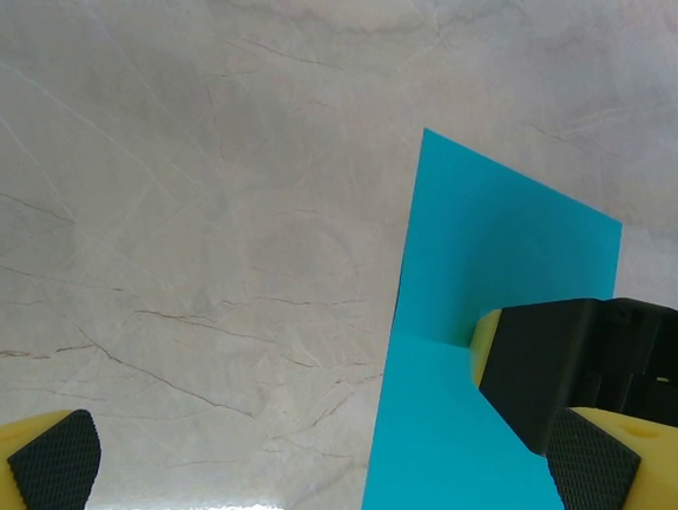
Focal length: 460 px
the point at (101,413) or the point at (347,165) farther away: point at (347,165)
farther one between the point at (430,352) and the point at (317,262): point at (430,352)
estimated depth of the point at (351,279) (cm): 19
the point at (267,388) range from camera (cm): 17
